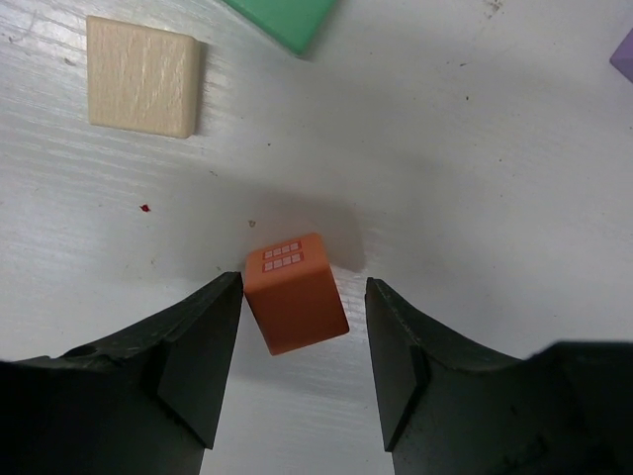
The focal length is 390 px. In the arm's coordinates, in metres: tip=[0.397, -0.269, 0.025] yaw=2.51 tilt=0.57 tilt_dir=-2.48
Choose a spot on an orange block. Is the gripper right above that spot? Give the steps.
Orange block: at (291, 292)
Where the gripper would land: (300, 284)
Gap right in the picture ≈ -0.006 m
Gap up in the picture ≈ 0.006 m, after correcting for the viewing angle (in raw pixels, the point is below the landing spot)
Picture right, in the arm's axes = (cos(yaw), sin(yaw)) = (cos(2.51), sin(2.51)) = (-0.807, 0.590)
Picture up, in the arm's axes = (-sin(yaw), cos(yaw)) = (-0.590, -0.807)
Move = gap right × picture right + gap up × picture up = -0.006 × (-0.807, 0.590) + 0.006 × (-0.590, -0.807) = (0.001, -0.008) m
Target = tip + move = (0.397, -0.269) + (0.001, -0.008) = (0.398, -0.277) m
Length of the move = √(0.001² + (-0.008)²) = 0.008 m
Lined up (within 0.02 m)? 0.008 < 0.02, so yes
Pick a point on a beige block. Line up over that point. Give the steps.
Beige block: at (141, 66)
Where the gripper would land: (300, 284)
Gap right in the picture ≈ -0.048 m
Gap up in the picture ≈ 0.075 m
Picture right, in the arm's axes = (cos(yaw), sin(yaw)) = (cos(2.51), sin(2.51)) = (-0.807, 0.590)
Picture up, in the arm's axes = (-sin(yaw), cos(yaw)) = (-0.590, -0.807)
Move = gap right × picture right + gap up × picture up = -0.048 × (-0.807, 0.590) + 0.075 × (-0.590, -0.807) = (-0.006, -0.089) m
Target = tip + move = (0.397, -0.269) + (-0.006, -0.089) = (0.391, -0.358) m
Length of the move = √((-0.006)² + (-0.089)²) = 0.089 m
Already lined up (within 0.02 m)? 0.089 ≥ 0.02, so no
